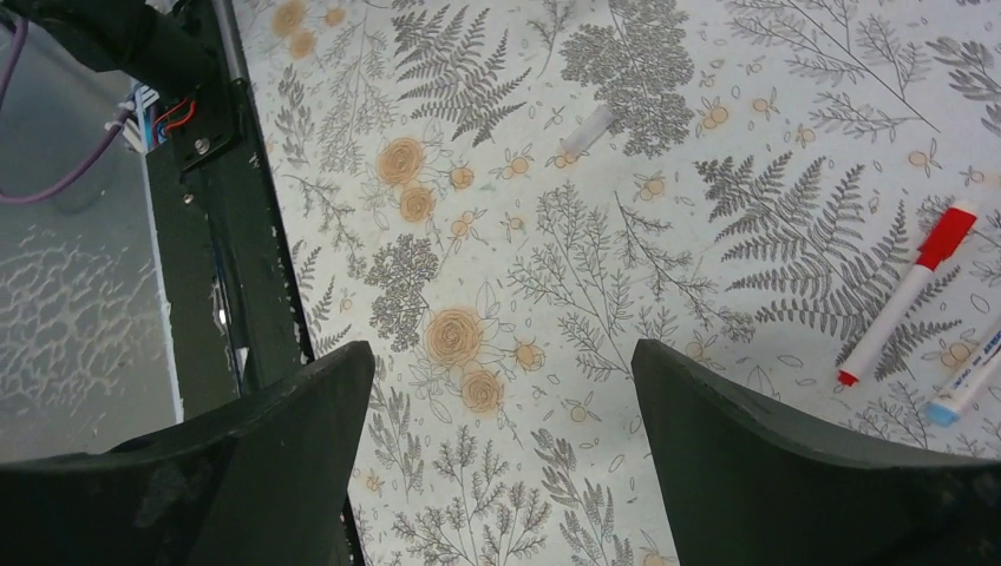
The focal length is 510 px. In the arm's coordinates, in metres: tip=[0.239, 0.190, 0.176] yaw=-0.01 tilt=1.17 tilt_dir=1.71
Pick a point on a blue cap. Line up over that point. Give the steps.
Blue cap: at (943, 418)
Spot straight below the gripper: (598, 391)
Offset right in the picture ~ 0.166 m
Offset up in the picture ~ -0.018 m
Picture right, in the arm's axes = (cos(yaw), sin(yaw)) = (cos(-0.01), sin(-0.01)) = (1.000, -0.010)
Picture up, in the arm's axes = (-sin(yaw), cos(yaw)) = (0.010, 1.000)
Move = offset right * picture right + offset up * picture up = 0.166 * (1.000, -0.010) + (-0.018) * (0.010, 1.000) = (0.166, -0.020) m
Target = tip + move = (0.239, 0.190) + (0.166, -0.020) = (0.405, 0.170) m
Distance to move = sqrt(0.166**2 + (-0.020)**2) = 0.167 m
Already lined up (within 0.02 m)? 0.167 >= 0.02, so no
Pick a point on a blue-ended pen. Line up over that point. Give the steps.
Blue-ended pen: at (974, 374)
Spot straight below the gripper: (598, 391)
Offset right in the picture ~ 0.181 m
Offset up in the picture ~ 0.002 m
Picture right, in the arm's axes = (cos(yaw), sin(yaw)) = (cos(-0.01), sin(-0.01)) = (1.000, -0.010)
Picture up, in the arm's axes = (-sin(yaw), cos(yaw)) = (0.010, 1.000)
Move = offset right * picture right + offset up * picture up = 0.181 * (1.000, -0.010) + 0.002 * (0.010, 1.000) = (0.181, 0.000) m
Target = tip + move = (0.239, 0.190) + (0.181, 0.000) = (0.420, 0.190) m
Distance to move = sqrt(0.181**2 + 0.000**2) = 0.181 m
Already lined up (within 0.02 m)? 0.181 >= 0.02, so no
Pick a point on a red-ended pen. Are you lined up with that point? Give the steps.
Red-ended pen: at (950, 230)
Spot straight below the gripper: (598, 391)
Offset right in the picture ~ 0.185 m
Offset up in the picture ~ 0.074 m
Picture right, in the arm's axes = (cos(yaw), sin(yaw)) = (cos(-0.01), sin(-0.01)) = (1.000, -0.010)
Picture up, in the arm's axes = (-sin(yaw), cos(yaw)) = (0.010, 1.000)
Move = offset right * picture right + offset up * picture up = 0.185 * (1.000, -0.010) + 0.074 * (0.010, 1.000) = (0.186, 0.072) m
Target = tip + move = (0.239, 0.190) + (0.186, 0.072) = (0.425, 0.262) m
Distance to move = sqrt(0.186**2 + 0.072**2) = 0.199 m
Lined up (within 0.02 m)? 0.199 >= 0.02, so no
